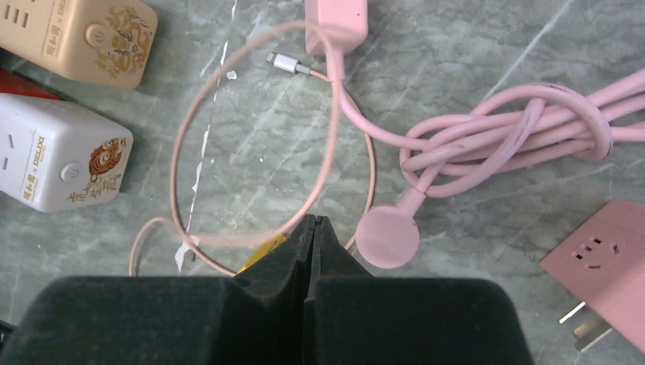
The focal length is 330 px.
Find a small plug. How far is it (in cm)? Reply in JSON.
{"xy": [285, 62], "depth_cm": 21.5}
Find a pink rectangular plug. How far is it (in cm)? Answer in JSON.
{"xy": [594, 262], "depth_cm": 17.3}
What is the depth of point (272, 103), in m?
0.223
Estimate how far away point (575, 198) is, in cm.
20.3
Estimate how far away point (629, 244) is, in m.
0.163
